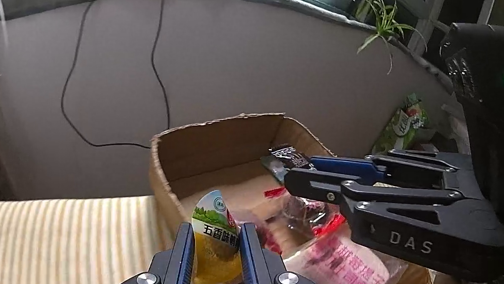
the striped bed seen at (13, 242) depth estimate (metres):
0.165
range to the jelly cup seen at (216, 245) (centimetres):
11.0
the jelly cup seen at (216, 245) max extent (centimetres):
4.5
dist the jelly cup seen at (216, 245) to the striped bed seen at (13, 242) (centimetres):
19.0
